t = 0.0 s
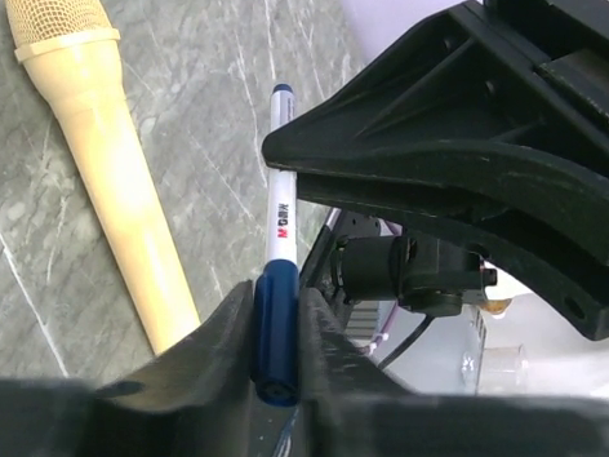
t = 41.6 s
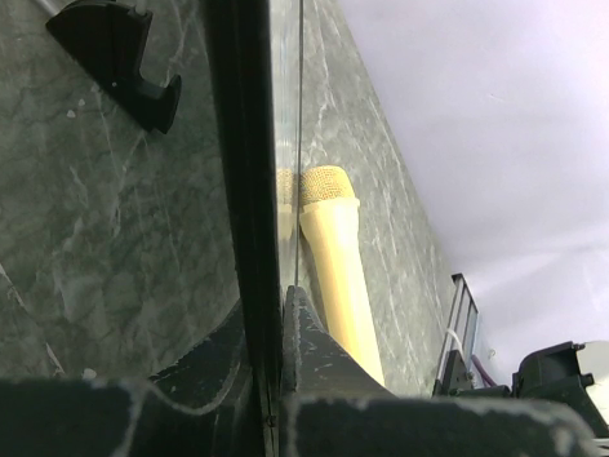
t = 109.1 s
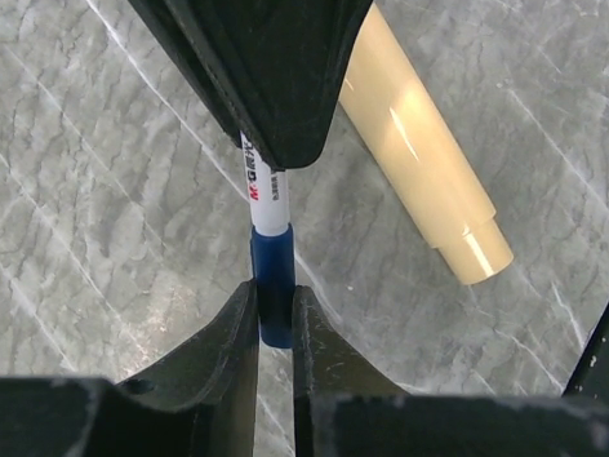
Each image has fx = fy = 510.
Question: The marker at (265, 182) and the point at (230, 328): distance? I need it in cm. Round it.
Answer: 4 cm

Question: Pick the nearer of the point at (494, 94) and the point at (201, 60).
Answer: The point at (201, 60)

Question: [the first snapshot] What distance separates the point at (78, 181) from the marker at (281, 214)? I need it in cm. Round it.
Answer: 16 cm

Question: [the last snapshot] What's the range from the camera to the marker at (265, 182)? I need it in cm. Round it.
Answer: 12 cm

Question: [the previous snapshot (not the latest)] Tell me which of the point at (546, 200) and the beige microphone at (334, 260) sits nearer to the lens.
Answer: The beige microphone at (334, 260)

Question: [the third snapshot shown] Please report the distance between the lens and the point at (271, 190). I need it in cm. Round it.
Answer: 12 cm

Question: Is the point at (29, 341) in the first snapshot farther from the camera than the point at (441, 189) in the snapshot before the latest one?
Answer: No

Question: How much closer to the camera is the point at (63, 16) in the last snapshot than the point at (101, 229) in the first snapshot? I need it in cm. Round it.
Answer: 5 cm

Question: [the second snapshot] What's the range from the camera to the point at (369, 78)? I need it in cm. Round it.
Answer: 70 cm

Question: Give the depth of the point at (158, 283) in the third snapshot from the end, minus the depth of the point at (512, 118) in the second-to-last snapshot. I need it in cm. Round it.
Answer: -42 cm

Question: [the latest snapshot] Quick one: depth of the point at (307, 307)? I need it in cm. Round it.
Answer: 12 cm

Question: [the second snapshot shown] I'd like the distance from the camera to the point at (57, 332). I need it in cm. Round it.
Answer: 20 cm

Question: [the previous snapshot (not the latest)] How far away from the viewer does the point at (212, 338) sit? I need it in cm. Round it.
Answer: 10 cm

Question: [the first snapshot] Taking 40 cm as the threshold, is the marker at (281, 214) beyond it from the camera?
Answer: No

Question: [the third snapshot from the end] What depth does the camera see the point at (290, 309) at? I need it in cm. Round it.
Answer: 13 cm

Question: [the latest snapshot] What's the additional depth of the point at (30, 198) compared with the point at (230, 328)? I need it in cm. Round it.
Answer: 12 cm

